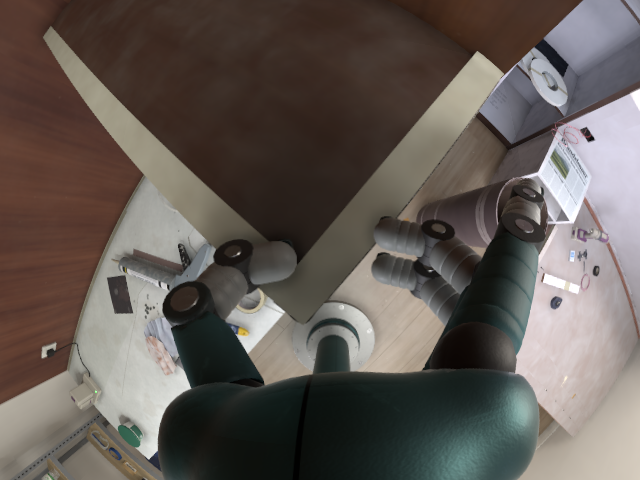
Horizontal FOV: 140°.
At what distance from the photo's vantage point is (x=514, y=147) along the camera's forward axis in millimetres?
1269

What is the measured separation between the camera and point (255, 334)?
0.71 metres

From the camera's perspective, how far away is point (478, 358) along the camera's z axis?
0.122ft

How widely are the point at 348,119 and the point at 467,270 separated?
100 mm

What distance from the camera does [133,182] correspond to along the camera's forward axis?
2.263 ft

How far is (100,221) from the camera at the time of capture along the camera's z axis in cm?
64.4

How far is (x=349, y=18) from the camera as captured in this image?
0.433ft

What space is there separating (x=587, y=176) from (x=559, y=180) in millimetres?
283

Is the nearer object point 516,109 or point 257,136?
point 257,136

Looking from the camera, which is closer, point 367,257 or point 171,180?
point 171,180

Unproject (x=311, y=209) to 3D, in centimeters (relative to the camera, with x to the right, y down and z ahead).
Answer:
(-0.5, -1.6, 13.8)

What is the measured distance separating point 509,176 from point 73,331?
2.31m

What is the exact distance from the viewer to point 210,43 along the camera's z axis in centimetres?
13.9

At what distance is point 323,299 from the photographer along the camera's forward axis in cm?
13.8

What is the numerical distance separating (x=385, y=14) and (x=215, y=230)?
0.607 feet

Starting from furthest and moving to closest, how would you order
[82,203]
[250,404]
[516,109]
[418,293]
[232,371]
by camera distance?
[516,109], [82,203], [418,293], [232,371], [250,404]

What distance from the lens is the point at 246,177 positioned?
0.460 ft

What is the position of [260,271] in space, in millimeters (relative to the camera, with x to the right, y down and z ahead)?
(-28, 15, 119)

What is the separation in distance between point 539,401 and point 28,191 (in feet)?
8.27

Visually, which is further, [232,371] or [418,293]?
[418,293]

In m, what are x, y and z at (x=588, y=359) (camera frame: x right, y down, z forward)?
(1.906, 0.848, 0.999)

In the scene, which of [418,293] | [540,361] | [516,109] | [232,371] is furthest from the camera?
[516,109]

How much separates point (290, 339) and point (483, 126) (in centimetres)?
181.9
